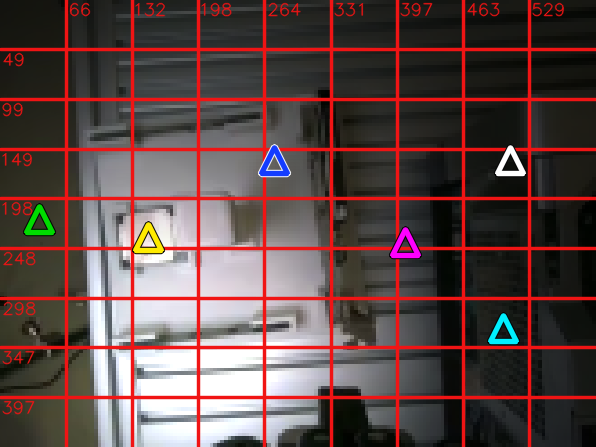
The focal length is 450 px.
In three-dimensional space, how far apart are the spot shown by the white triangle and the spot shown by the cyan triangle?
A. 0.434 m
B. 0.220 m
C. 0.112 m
C.
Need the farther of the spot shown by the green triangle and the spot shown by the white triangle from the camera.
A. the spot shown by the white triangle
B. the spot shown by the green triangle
B.
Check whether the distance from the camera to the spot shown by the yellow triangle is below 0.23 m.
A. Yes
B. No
B.
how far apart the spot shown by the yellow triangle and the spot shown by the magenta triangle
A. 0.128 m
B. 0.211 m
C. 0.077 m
B.
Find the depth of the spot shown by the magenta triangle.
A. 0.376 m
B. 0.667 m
A.
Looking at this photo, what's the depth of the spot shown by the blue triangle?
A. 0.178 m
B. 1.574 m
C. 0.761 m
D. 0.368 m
D.
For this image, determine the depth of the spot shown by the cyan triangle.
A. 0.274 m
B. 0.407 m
A.
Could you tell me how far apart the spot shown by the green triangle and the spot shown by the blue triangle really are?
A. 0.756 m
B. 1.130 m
B.
